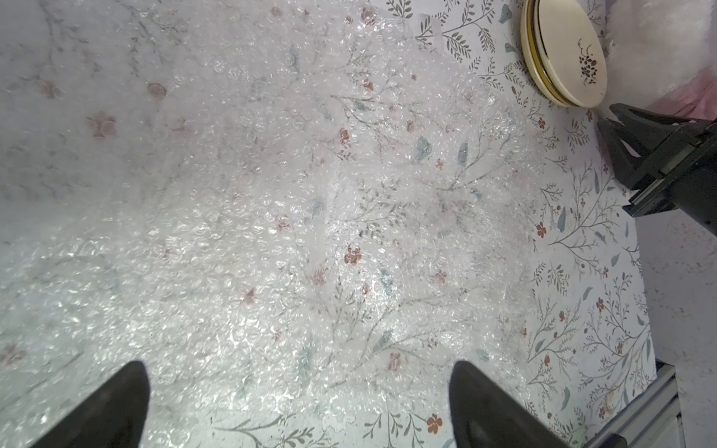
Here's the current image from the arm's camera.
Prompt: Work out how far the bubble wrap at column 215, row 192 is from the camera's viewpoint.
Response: 19 cm

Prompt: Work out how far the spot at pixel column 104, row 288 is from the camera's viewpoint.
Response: 16 cm

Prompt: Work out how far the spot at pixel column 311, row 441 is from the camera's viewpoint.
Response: 24 cm

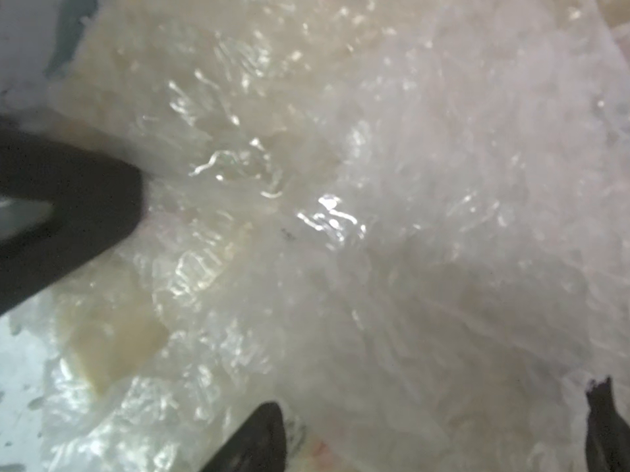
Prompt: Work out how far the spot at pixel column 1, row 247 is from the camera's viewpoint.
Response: 9 cm

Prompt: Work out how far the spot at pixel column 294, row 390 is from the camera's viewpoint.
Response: 12 cm

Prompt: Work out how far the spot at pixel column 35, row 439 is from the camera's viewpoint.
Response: 14 cm

